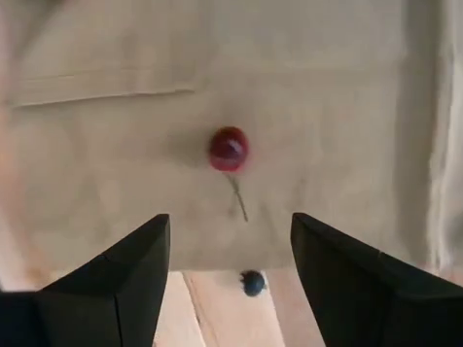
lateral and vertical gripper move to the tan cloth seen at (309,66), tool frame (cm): right by 4.2 / up by 5.0
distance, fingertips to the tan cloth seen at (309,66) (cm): 9.5
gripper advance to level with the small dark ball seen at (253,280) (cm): 6.3
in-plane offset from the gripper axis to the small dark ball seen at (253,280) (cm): right by 2.0 / down by 7.5
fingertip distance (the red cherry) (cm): 6.3
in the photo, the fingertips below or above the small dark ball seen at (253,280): above
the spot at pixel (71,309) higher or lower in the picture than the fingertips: lower
